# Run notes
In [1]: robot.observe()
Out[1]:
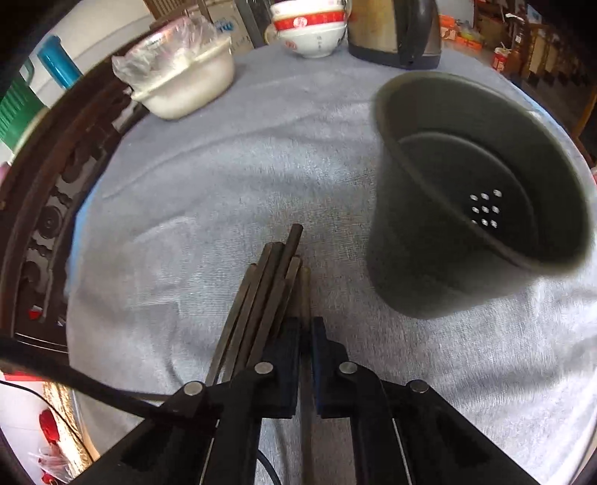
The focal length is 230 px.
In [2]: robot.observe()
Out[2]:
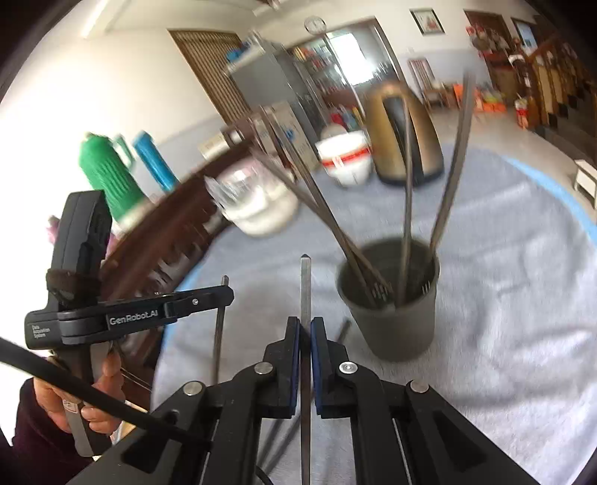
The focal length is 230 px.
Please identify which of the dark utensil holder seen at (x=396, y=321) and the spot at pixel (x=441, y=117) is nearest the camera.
dark utensil holder seen at (x=396, y=321)

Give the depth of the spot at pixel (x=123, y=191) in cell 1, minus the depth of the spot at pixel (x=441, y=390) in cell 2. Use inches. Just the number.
3.0

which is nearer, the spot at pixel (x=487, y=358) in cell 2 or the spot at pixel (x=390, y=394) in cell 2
spot at pixel (x=390, y=394) in cell 2

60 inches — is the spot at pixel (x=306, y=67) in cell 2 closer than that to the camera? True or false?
false

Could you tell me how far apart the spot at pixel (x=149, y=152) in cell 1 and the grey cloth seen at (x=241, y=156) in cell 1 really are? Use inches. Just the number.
7.5

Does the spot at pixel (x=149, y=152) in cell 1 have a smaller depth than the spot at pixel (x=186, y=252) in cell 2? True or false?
true

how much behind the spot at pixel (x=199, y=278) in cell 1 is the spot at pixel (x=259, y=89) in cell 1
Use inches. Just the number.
3.2

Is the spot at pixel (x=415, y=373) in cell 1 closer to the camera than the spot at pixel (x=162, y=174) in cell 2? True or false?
true

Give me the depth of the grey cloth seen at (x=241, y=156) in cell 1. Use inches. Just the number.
7.7

